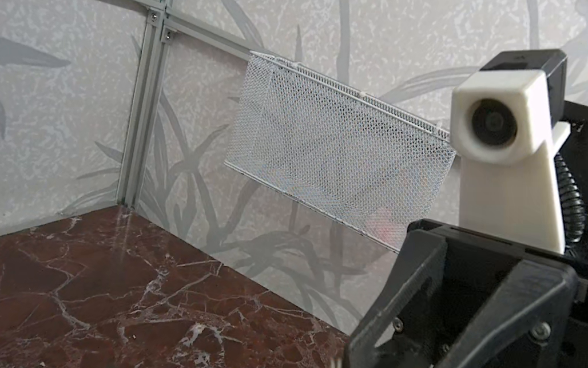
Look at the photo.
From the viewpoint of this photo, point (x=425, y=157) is 61 cm away.
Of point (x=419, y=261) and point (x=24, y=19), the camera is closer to point (x=419, y=261).
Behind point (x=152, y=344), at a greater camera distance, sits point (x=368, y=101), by 11 cm.
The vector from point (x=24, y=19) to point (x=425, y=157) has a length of 62 cm.
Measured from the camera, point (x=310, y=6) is 69 cm away.
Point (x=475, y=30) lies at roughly 59 cm from the camera.
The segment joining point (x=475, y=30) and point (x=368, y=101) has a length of 19 cm.
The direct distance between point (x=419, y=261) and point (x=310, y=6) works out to 61 cm.
